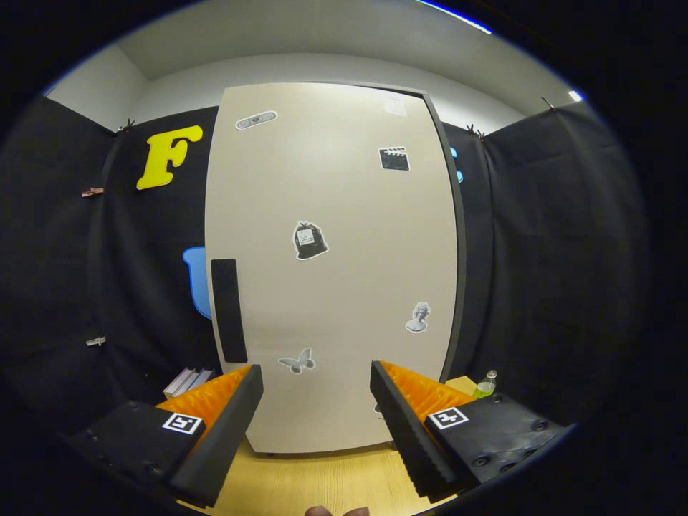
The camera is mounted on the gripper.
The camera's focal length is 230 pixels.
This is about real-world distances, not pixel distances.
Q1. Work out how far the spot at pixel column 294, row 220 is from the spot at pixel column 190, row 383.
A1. ~0.483 m

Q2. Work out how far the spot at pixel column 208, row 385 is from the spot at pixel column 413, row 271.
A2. ~0.284 m

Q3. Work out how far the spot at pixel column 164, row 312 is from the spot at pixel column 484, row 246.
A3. ~1.341 m

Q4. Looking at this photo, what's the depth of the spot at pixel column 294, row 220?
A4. ~0.289 m

